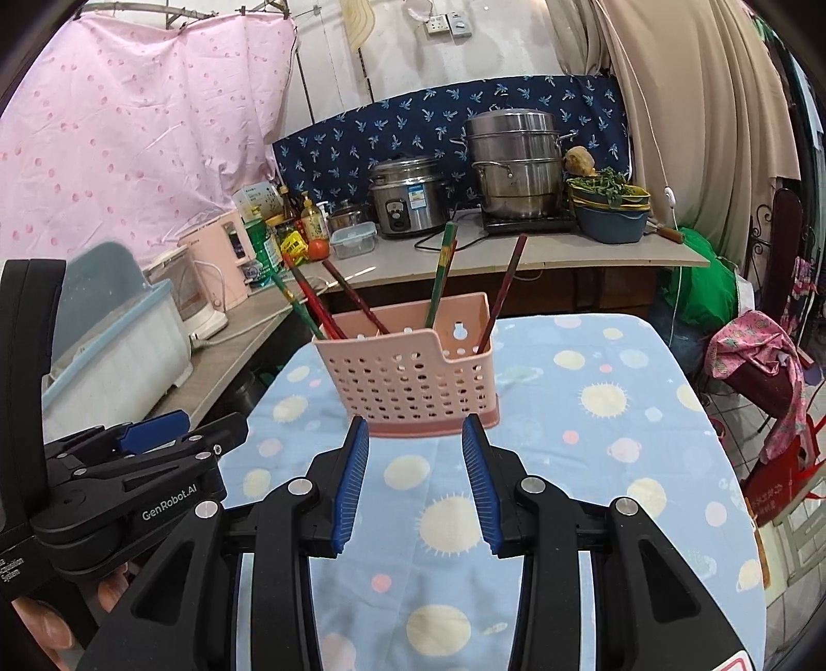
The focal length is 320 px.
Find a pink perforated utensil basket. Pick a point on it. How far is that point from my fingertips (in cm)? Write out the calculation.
Where the fingertips would meet: pixel (417, 435), depth ~ 12.9 cm
Pink perforated utensil basket: pixel (414, 383), depth ~ 33.3 cm
Ahead = object depth - fingertip depth = 33.3 - 12.9 = 20.4 cm
Right of the fingertips ~ -0.2 cm
Down from the fingertips ~ 0.1 cm
Total distance = sqrt(ahead**2 + right**2 + down**2) = sqrt(20.4**2 + (-0.2)**2 + 0.1**2) = 20.4 cm
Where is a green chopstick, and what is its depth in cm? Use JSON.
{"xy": [448, 236], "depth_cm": 25.9}
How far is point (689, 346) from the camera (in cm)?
78.3
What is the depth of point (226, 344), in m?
0.574
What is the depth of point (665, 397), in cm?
31.8
